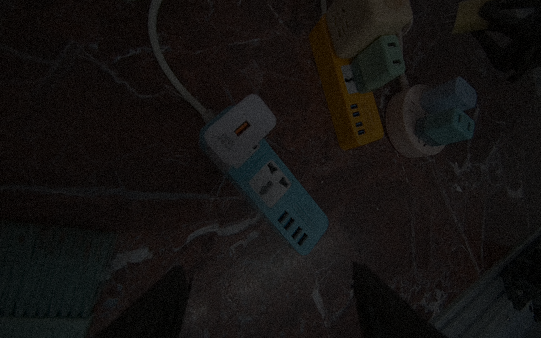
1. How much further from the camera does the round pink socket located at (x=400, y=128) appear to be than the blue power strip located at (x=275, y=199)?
Around 7.9 cm deeper.
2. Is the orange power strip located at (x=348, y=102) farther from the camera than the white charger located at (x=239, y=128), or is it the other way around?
The orange power strip sits farther back.
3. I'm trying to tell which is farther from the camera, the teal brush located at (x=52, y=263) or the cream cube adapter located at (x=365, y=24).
The cream cube adapter lies farther out.
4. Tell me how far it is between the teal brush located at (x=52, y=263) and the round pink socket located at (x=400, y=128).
About 39.5 cm, straight-line.
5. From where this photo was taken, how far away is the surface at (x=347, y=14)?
About 19.9 cm from the camera.
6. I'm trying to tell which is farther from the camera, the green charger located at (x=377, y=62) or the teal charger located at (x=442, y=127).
That would be the teal charger.
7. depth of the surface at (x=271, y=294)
Roughly 21.1 cm from the viewpoint.
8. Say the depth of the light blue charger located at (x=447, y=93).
Approximately 24.7 cm.
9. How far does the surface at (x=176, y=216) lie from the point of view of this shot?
About 18.7 cm.
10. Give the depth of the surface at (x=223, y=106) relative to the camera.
Approximately 21.2 cm.
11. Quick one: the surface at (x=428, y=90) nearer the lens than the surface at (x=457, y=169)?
Yes
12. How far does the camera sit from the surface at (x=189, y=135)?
Around 19.8 cm.
